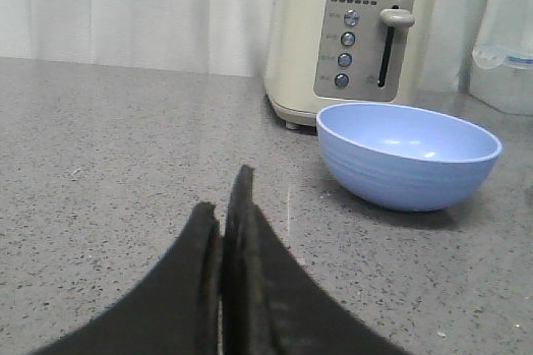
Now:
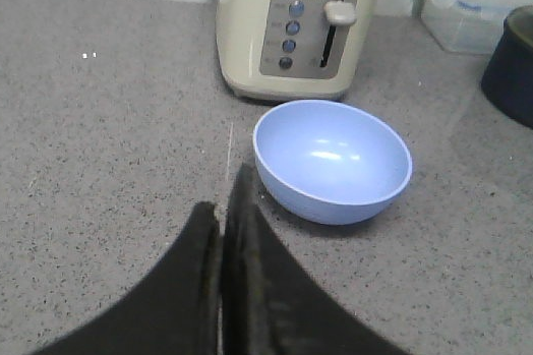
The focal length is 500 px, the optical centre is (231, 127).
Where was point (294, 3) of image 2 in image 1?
[349, 12]
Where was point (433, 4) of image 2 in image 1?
[481, 69]
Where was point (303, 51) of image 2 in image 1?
[360, 66]
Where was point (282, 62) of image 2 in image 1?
[338, 79]
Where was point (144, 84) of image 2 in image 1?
[193, 117]
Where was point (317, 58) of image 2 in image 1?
[375, 75]
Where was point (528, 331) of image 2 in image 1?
out of view
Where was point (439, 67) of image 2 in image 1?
[501, 121]
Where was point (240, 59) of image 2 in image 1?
[294, 80]
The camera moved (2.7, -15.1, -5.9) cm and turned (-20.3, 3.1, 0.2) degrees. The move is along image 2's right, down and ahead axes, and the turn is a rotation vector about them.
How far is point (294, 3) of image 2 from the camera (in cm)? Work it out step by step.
Same point in image 1: (349, 12)
Lens distortion: small
Corrected for the turn = (349, 12) rotated by (20.3, -3.1, -0.2) degrees = (337, -198)
Disparity in y = -198 − 3 = -201 px
Pixels from centre = -198 − 127 = -325 px
Depth = (focal length × move down − pixels from centre × move ahead) / disparity = (500 × (-15.1) − (-325) × (-5.9)) / (-201) = (-7550 − 1917.5) / (-201) = -9467.5 / (-201) = 47.1 cm
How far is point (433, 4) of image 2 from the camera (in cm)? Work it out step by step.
Same point in image 1: (481, 69)
Lens distortion: small
Corrected for the turn = (481, 69) rotated by (20.3, -3.1, -0.2) degrees = (473, -123)
Disparity in y = -123 − 4 = -127 px
Pixels from centre = -123 − 127 = -250 px
Depth = (focal length × move down − pixels from centre × move ahead) / disparity = (500 × (-15.1) − (-250) × (-5.9)) / (-127) = (-7550 − 1475) / (-127) = -9025 / (-127) = 71.1 cm
